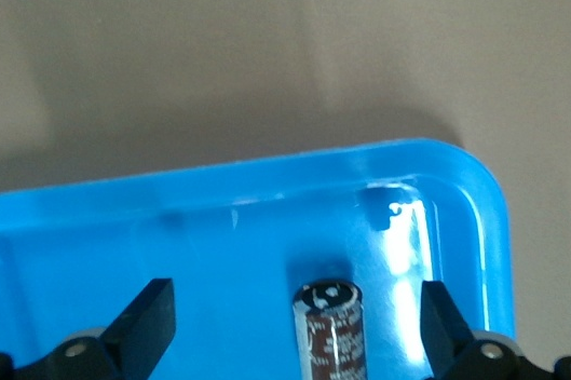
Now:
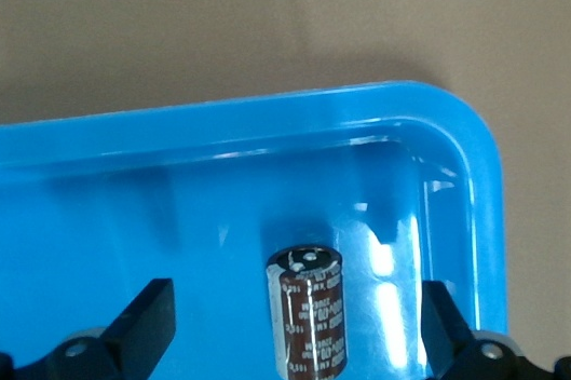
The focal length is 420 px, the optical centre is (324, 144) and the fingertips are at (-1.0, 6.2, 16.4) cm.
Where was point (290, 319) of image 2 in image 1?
[316, 353]
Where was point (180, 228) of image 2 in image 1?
[207, 264]
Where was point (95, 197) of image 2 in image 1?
[127, 241]
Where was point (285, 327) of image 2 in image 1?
[312, 359]
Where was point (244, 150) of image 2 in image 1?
[267, 200]
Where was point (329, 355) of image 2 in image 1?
out of view
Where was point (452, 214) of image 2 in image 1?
[463, 252]
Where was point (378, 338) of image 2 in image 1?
[396, 361]
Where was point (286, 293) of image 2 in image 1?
[312, 329]
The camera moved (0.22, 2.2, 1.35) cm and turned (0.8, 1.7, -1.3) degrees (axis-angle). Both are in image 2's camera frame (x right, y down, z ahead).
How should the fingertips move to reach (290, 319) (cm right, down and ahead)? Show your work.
In image 1: (316, 353)
Lens distortion: small
With the camera's turn undone = (316, 353) rotated by (-0.8, -1.7, 1.3) degrees = (299, 360)
Shift in y = 360 - 319 = 41 px
Pixels from centre = 360 - 144 = 216 px
Depth = (focal length * move down - pixels from centre * move ahead) / shift = (420 * 2.2 - 216 * 1.35) / 41 = (924 - 291.6) / 41 = 632.4 / 41 = 15.4 cm
Right of the camera = (x - centre x) * depth / focal length = (290 - 324) * 15.4 / 420 = -1.2 cm
Down from the camera = (y - centre y) * depth / focal length = (319 - 144) * 15.4 / 420 = 6.4 cm
From the fingertips = (right, down, depth) - fingertips = (-1.2, 6.4, 15.4) - (-1.0, 6.2, 16.4) = (-0.2, 0.2, -1.0) cm
Between the fingers? yes
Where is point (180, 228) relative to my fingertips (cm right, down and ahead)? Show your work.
In image 1: (207, 264)
Lens distortion: small
With the camera's turn undone = (207, 264) rotated by (-0.8, -1.7, 1.3) degrees = (190, 269)
Shift in y = 269 - 228 = 41 px
Pixels from centre = 269 - 144 = 125 px
Depth = (focal length * move down - pixels from centre * move ahead) / shift = (420 * 2.2 - 125 * 1.35) / 41 = (924 - 168.75) / 41 = 755.25 / 41 = 18.4 cm
Right of the camera = (x - centre x) * depth / focal length = (180 - 324) * 18.4 / 420 = -6.3 cm
Down from the camera = (y - centre y) * depth / focal length = (228 - 144) * 18.4 / 420 = 3.7 cm
From the fingertips = (right, down, depth) - fingertips = (-6.3, 3.7, 18.4) - (-1.0, 6.2, 16.4) = (-5.3, -2.5, 2.0) cm
Between the fingers? no
